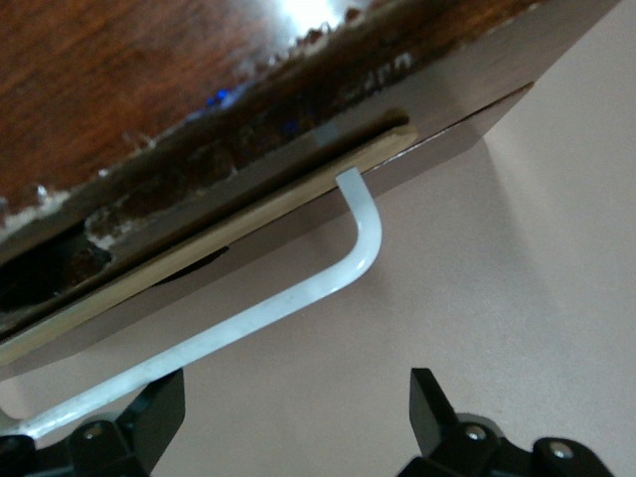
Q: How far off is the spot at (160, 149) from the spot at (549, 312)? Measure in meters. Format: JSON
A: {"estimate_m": 0.264}
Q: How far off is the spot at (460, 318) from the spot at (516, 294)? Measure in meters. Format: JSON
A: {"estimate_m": 0.040}
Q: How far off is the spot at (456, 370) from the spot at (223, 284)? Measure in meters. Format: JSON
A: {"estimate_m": 0.174}
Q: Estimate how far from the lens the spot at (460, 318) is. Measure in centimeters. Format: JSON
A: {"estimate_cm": 25.9}
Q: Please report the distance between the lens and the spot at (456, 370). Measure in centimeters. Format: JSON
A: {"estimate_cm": 25.9}
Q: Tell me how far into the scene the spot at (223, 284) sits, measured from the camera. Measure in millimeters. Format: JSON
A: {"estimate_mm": 283}
